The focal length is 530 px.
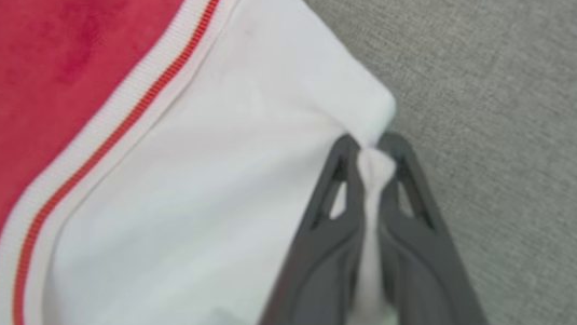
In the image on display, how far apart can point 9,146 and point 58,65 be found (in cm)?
2.6

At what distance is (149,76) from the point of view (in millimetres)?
151

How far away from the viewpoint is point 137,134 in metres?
0.149

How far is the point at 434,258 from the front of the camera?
7.4cm

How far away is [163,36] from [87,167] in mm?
41

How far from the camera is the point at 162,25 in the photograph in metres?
0.154

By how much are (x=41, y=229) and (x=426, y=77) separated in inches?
4.62

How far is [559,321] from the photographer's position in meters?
0.151

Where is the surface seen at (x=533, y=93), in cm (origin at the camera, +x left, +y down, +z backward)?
(-7.8, -2.2, -15.9)

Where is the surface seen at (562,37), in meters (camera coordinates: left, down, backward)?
(-0.090, -0.041, -0.160)

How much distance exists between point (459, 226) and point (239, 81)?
0.256 feet

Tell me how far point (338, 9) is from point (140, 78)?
64 mm

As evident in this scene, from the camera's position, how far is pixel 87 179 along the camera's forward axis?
0.150 meters

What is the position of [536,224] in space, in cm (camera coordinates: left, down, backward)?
(-7.6, 1.9, -15.4)

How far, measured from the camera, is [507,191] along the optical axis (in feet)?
0.512

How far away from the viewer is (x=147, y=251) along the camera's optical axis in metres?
0.141

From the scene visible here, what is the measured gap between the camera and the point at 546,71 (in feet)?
0.522

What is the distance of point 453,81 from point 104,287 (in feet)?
0.378
